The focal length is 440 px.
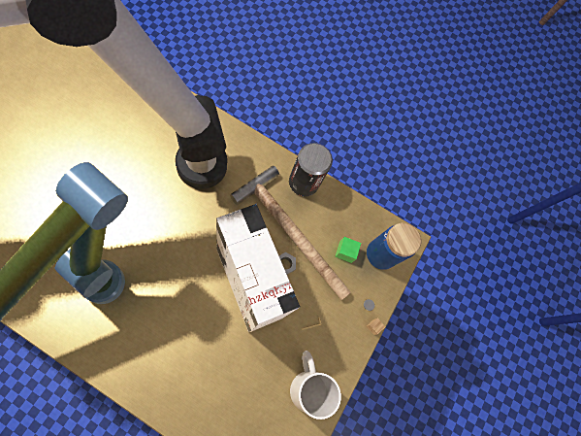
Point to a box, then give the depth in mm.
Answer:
(254, 268), 644 mm

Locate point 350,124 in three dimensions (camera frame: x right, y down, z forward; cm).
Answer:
(23.8, -37.2, 175.2)

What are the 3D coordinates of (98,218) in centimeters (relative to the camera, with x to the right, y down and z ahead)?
(-23.7, 0.1, 52.3)

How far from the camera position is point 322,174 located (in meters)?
0.813

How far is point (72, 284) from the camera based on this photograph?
0.661 meters

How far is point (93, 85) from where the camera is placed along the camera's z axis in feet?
3.030

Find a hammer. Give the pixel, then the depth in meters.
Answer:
(289, 226), 0.869 meters

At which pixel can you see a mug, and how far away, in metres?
(314, 391), 0.802 metres

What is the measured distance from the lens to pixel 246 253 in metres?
0.648

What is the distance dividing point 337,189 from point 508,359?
105.1 cm

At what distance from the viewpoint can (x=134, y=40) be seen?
0.487 m

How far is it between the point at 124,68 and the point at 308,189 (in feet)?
1.492

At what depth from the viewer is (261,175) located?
893mm

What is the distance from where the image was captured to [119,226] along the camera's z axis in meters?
0.840

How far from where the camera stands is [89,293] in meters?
0.679

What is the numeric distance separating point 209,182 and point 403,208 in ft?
3.291

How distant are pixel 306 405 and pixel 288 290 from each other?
27.7 cm

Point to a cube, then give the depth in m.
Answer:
[348,250], 0.862 m
